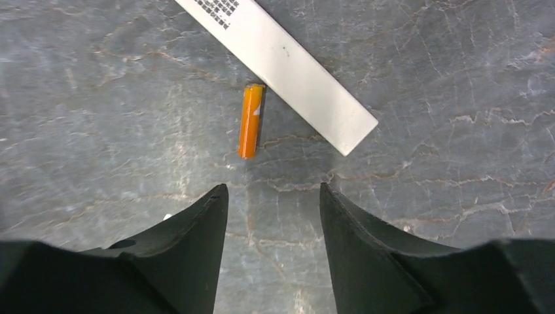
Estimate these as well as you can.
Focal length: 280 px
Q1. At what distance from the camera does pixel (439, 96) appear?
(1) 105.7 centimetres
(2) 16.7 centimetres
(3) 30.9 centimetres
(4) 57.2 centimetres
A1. (2)

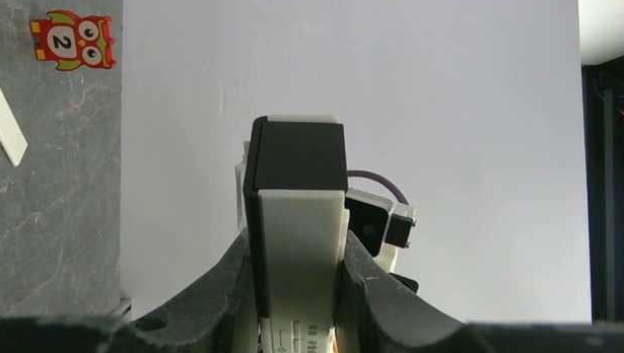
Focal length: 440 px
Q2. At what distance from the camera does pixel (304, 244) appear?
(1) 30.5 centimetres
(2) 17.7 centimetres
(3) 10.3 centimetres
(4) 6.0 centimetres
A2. (3)

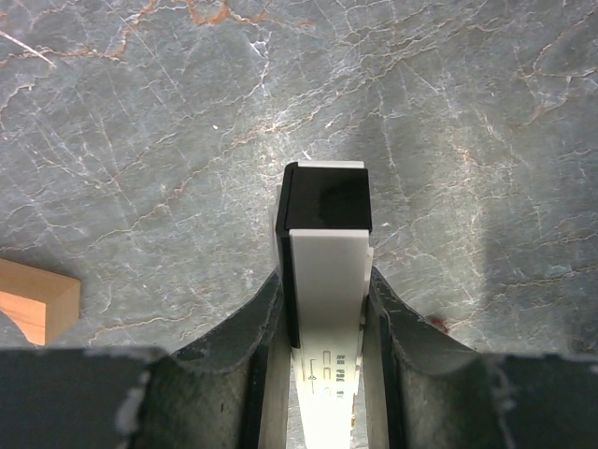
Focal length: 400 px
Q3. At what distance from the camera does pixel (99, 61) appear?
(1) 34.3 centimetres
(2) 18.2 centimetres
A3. (2)

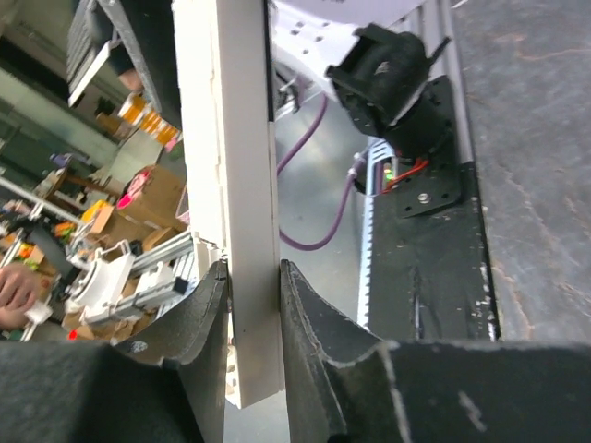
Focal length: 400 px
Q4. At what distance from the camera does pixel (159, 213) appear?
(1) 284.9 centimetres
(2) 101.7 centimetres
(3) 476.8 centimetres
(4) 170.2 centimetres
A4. (1)

